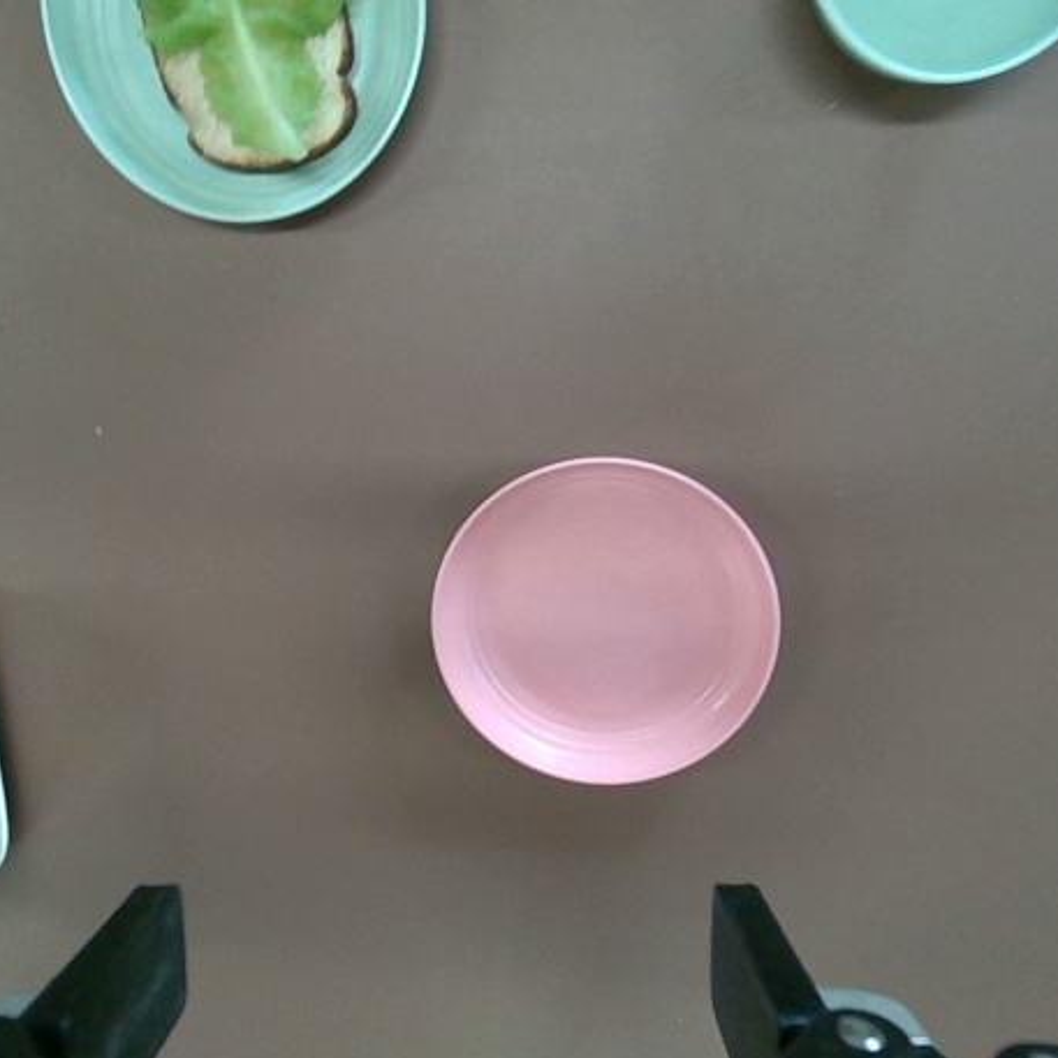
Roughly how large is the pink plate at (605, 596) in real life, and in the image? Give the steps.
Real size ≈ 19.9 cm
Edge pixels: (434, 621), (779, 621)
Size in the image = 779 − 434 = 345 px
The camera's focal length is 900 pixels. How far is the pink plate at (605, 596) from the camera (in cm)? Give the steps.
Distance = focal length × real size / size in the image = 900 × 19.9 / 345 = 51.9 cm
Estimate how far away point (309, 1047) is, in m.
0.66
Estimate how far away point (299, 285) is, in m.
0.51
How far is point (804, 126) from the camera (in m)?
0.45
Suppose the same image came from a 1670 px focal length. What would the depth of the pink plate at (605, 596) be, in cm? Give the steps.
Distance = focal length × real size / size in the image = 1670 × 19.9 / 345 = 96.3 cm
